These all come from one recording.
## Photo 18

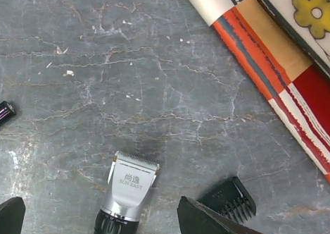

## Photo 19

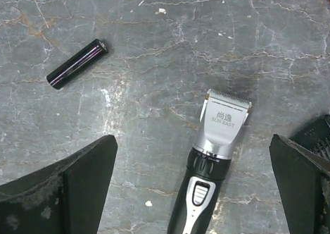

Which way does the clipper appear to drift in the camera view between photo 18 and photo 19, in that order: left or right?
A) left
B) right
B

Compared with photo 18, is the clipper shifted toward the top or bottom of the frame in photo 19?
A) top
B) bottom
A

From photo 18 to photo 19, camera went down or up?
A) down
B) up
A

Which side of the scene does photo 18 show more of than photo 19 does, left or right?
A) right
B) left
A

